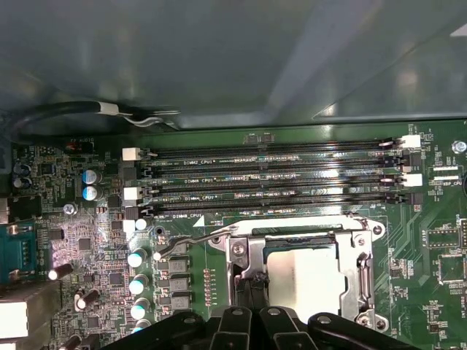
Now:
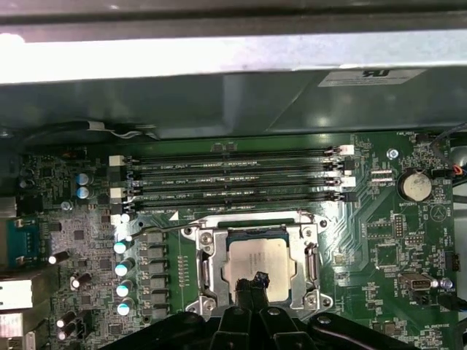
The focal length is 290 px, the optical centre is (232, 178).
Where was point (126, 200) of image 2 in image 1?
[142, 203]
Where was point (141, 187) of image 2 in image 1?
[160, 187]
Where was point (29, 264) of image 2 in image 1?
[25, 279]
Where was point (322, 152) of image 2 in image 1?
[377, 144]
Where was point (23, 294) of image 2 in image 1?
[17, 321]
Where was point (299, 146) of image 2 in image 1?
[349, 138]
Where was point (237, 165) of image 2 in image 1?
[275, 160]
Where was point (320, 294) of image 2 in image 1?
[375, 315]
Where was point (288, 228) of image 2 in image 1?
[337, 236]
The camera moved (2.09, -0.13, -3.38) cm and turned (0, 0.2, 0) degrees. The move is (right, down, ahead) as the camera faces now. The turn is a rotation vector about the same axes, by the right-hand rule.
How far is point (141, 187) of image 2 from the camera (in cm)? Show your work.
In image 1: (160, 187)
Lens distortion: small
With the camera's turn undone = (160, 187) rotated by (0, -0.2, 0) degrees = (159, 187)
Parallax in x = 159 - 141 = 18 px
Pixels from centre = 159 - 232 = -73 px
Depth = (focal length * move right - pixels from centre * move ahead) / parallax = (290 * 2.09 - (-73) * (-3.38)) / 18 = (606.1 - 246.74) / 18 = 359.36 / 18 = 20.0 cm
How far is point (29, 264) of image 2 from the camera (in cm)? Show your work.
In image 1: (25, 279)
Lens distortion: small
With the camera's turn undone = (25, 279) rotated by (0, -0.2, 0) degrees = (23, 279)
Parallax in y = 279 - 264 = 15 px
Pixels from centre = 279 - 178 = 101 px
Depth = (focal length * move down - pixels from centre * move ahead) / parallax = (290 * (-0.13) - 101 * (-3.38)) / 15 = (-37.7 - (-341.38)) / 15 = 303.68 / 15 = 20.2 cm
